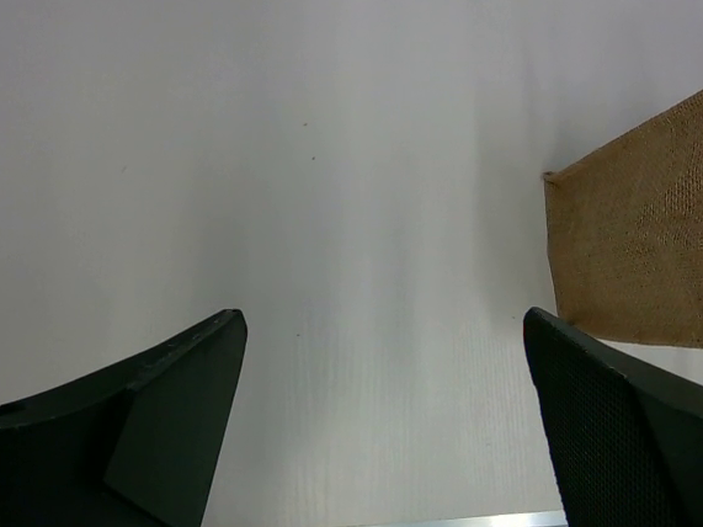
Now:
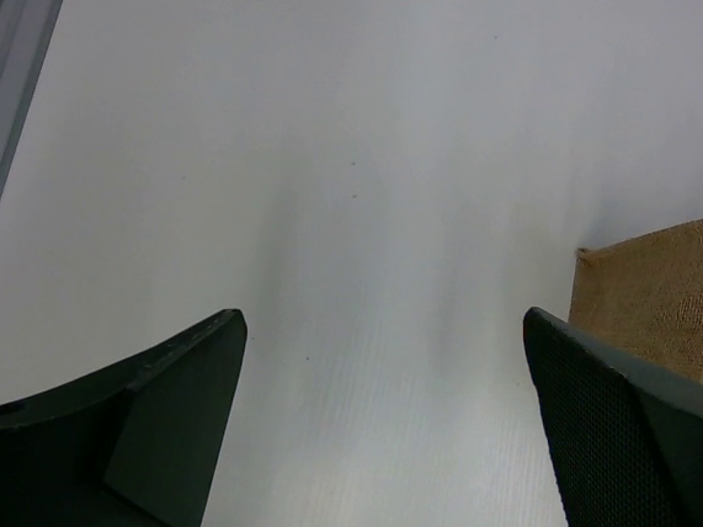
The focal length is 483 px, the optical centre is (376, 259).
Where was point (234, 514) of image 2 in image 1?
[254, 512]
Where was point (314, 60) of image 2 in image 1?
[239, 23]
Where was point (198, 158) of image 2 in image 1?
[133, 146]
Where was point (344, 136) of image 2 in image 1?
[287, 97]
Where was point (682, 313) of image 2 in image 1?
[669, 203]
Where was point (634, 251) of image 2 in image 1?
[604, 160]
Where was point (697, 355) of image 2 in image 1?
[694, 238]
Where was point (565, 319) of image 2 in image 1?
[544, 244]
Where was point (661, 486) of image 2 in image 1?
on the gripper
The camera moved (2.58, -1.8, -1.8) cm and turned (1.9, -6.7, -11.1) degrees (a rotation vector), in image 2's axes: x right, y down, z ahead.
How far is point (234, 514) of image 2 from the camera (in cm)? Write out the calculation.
In image 1: (254, 512)
Lens distortion: small
With the camera's turn undone = (254, 512) rotated by (-1.9, 6.7, 11.1) degrees = (264, 502)
Parallax in x = 264 − 234 = 30 px
Pixels from centre = 264 − 376 = -112 px
Depth = (focal length × move right − pixels from centre × move ahead) ÷ parallax = (483 × 2.58 − (-112) × (-1.8)) ÷ 30 = (1246.14 − 201.6) ÷ 30 = 1044.54 ÷ 30 = 34.8 cm
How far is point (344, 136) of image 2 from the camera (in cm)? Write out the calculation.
In image 1: (287, 97)
Lens distortion: small
With the camera's turn undone = (287, 97) rotated by (-1.9, 6.7, 11.1) degrees = (375, 108)
Parallax in x = 375 − 344 = 31 px
Pixels from centre = 375 − 376 = -1 px
Depth = (focal length × move right − pixels from centre × move ahead) ÷ parallax = (483 × 2.58 − (-1) × (-1.8)) ÷ 31 = (1246.14 − 1.8) ÷ 31 = 1244.34 ÷ 31 = 40.1 cm
